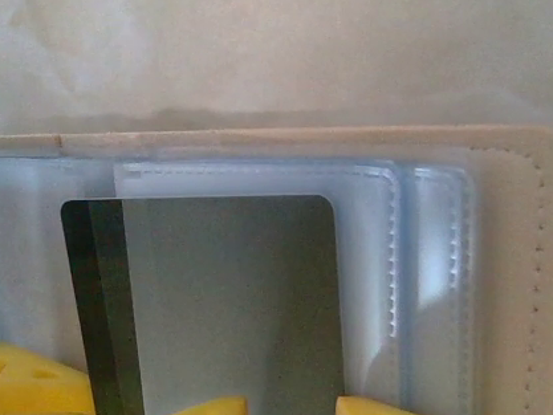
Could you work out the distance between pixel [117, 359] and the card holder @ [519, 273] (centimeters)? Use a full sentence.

The direct distance between pixel [117, 359] and the card holder @ [519, 273] works out to 7.8 cm.

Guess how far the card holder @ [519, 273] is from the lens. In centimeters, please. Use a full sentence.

The camera sees the card holder @ [519, 273] at a depth of 7.4 cm.

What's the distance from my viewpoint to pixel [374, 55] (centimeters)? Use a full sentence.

The camera sees pixel [374, 55] at a depth of 8.2 cm.

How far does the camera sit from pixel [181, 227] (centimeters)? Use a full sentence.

The estimated depth of pixel [181, 227] from the camera is 10.2 cm.

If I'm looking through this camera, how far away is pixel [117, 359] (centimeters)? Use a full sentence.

In this image, the depth of pixel [117, 359] is roughly 10.7 cm.

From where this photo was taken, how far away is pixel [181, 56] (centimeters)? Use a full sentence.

As far as I can tell, pixel [181, 56] is 10.2 cm from the camera.

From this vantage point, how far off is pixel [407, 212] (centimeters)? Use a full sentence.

The estimated depth of pixel [407, 212] from the camera is 8.1 cm.

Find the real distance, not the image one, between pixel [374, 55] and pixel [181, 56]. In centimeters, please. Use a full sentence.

Taking depth into account, pixel [374, 55] and pixel [181, 56] are 3.9 cm apart.

